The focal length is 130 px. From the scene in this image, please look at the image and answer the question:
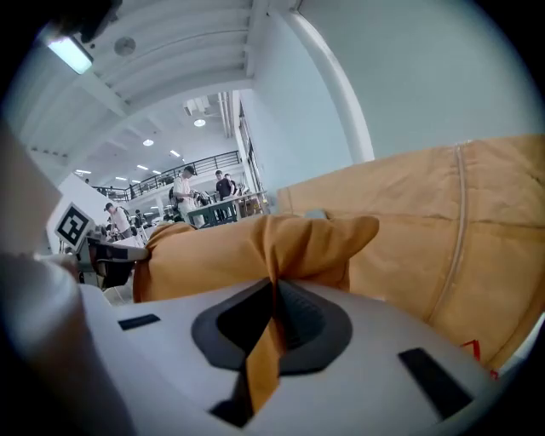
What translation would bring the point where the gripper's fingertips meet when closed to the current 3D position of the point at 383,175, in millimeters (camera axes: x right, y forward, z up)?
(423, 282, 202)

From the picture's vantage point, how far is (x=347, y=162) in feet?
1.91

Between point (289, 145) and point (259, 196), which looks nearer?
point (289, 145)

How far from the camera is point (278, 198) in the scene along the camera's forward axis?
1.65 meters

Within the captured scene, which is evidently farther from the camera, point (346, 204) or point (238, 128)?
point (238, 128)

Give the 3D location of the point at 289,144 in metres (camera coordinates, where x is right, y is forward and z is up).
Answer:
(0.140, 1.107, 0.662)

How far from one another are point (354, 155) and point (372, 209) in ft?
0.93

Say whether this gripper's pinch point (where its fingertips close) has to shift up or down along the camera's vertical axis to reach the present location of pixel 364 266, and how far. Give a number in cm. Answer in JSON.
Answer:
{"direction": "down", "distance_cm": 22.9}

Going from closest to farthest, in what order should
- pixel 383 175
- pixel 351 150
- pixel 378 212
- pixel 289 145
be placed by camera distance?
pixel 383 175 < pixel 378 212 < pixel 351 150 < pixel 289 145

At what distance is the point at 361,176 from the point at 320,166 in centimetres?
35.3

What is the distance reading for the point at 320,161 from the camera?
0.78 m

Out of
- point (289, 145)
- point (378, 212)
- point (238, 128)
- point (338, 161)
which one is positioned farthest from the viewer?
point (238, 128)

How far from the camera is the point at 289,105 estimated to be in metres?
0.85

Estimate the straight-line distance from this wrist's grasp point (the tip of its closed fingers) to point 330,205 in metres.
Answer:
0.74

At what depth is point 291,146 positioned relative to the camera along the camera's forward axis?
1.08 m

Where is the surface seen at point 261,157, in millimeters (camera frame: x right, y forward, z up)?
(-218, 2167, 1017)

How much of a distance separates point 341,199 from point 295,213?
2.138 ft

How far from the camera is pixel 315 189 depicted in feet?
2.81

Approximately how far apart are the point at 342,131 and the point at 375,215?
43.8 centimetres

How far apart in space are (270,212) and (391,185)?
1.52 metres

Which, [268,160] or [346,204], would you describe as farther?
[268,160]

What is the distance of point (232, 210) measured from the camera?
2.10m

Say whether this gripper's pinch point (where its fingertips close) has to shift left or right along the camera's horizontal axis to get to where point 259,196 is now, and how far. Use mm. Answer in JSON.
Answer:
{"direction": "left", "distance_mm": 197}

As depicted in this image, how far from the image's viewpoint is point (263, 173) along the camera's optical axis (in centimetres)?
236.7

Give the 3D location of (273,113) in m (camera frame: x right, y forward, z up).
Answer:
(-0.003, 1.166, 1.087)

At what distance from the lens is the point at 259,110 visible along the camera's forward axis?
1525 mm

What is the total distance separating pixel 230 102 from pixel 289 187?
5.14 metres
